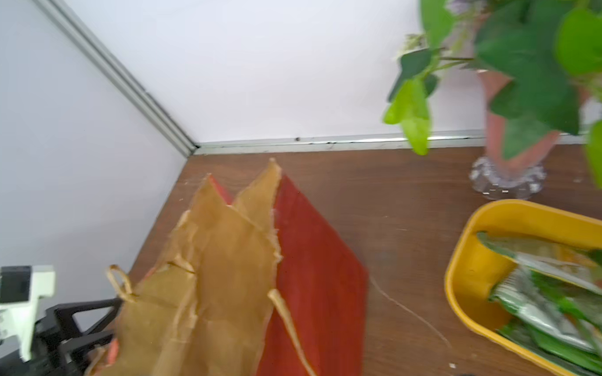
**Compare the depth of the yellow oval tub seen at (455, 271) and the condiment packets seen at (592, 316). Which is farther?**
yellow oval tub

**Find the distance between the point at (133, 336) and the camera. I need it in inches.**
10

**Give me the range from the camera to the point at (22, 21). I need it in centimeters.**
54

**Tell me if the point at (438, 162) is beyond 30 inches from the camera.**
No.

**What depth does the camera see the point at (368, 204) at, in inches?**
21

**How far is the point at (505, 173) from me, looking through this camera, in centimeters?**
41

